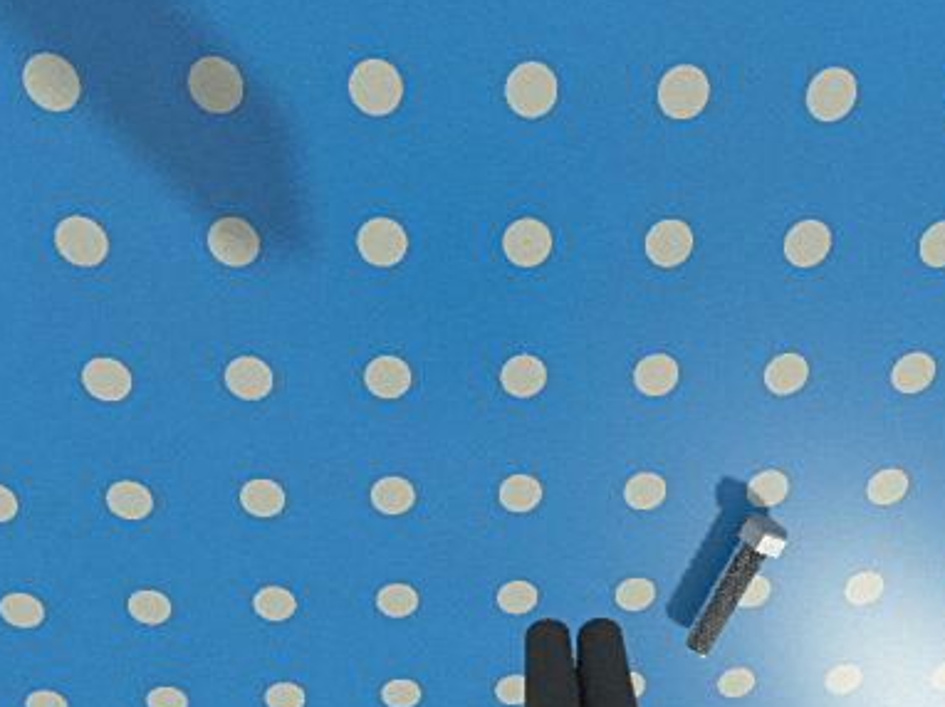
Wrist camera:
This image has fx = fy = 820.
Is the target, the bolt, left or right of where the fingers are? It's right for the bolt.
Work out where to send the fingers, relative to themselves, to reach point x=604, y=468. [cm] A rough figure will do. Shift 1 centimetre right, 0 centimetres up and 5 centimetres forward.
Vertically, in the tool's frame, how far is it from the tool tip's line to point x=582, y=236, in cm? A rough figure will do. 4 centimetres up relative to the gripper axis.
